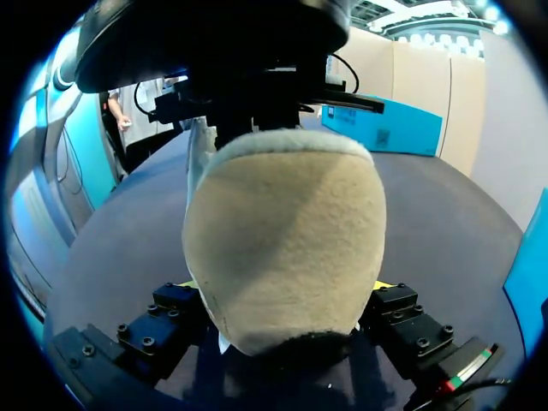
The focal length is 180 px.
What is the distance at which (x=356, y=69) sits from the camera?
4.992 feet

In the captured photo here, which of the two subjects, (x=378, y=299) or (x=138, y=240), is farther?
(x=138, y=240)

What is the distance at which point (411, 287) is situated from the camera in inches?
4.71

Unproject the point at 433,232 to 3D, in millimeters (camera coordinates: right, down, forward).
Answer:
(185, 27, 169)

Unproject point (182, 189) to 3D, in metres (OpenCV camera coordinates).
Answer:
(-0.172, -0.035, 0.264)

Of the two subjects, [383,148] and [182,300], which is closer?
[182,300]

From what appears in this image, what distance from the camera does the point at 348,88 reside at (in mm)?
1678

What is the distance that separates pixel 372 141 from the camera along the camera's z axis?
38.2cm

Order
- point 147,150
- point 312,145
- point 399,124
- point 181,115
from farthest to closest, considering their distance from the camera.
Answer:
point 147,150 → point 399,124 → point 181,115 → point 312,145

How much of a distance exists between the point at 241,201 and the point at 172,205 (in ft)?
0.767

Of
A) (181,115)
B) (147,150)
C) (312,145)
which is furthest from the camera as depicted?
(147,150)

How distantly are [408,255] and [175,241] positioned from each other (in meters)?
0.248

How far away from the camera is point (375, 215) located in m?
0.053

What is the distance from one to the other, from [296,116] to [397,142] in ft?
1.458

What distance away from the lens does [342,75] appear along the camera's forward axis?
1578 millimetres

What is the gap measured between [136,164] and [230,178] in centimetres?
126.6

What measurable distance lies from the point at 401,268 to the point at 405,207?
11.1 cm

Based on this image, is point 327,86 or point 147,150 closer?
point 327,86

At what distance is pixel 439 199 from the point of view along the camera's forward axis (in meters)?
0.228

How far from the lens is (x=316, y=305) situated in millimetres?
53

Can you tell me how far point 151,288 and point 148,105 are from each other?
1261 millimetres

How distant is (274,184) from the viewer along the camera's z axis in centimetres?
4.9

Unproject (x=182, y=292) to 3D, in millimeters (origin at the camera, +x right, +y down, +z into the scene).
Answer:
(-47, 38, 67)
